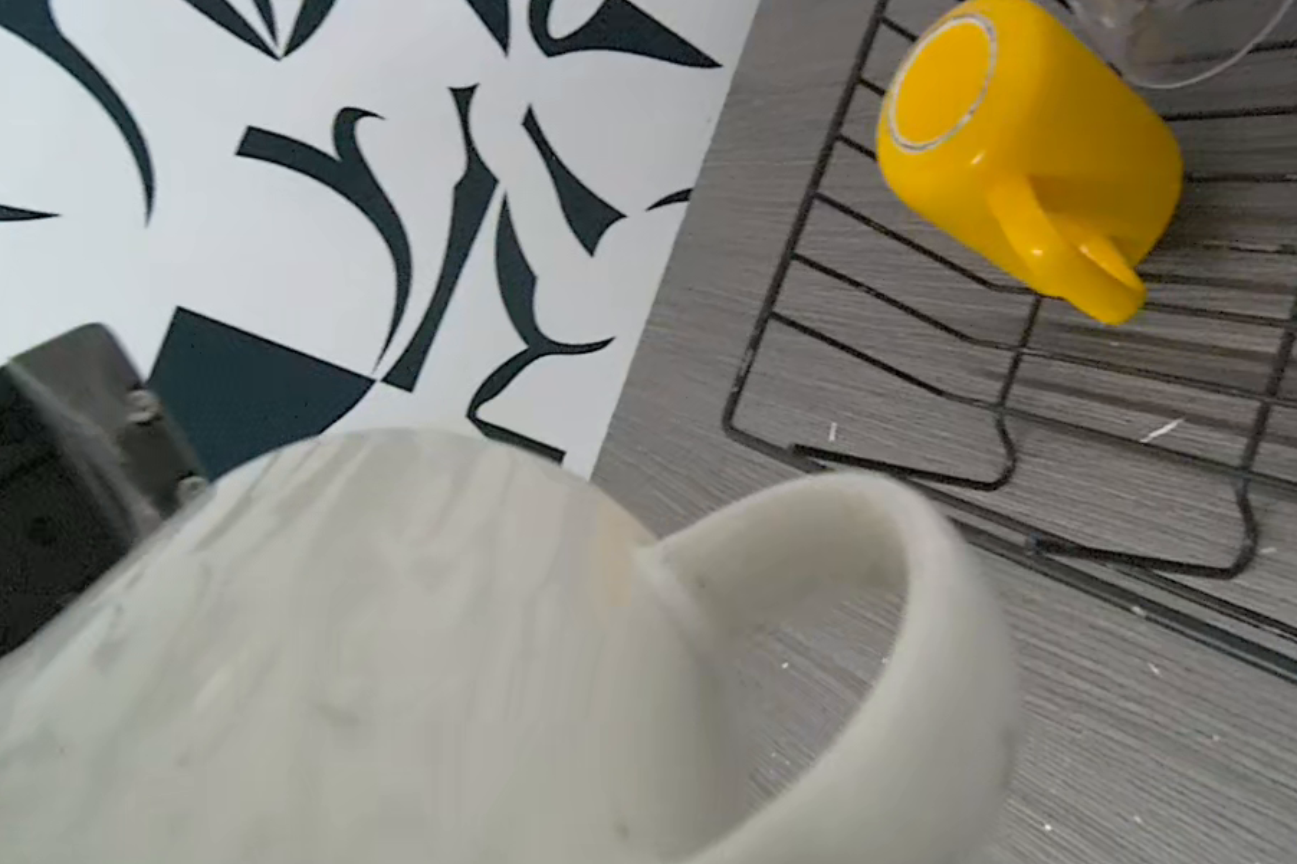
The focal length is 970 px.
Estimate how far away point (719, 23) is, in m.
0.771
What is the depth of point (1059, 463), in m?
0.404
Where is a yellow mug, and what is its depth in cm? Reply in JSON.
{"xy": [1027, 151], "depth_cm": 32.7}
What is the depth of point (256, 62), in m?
0.609
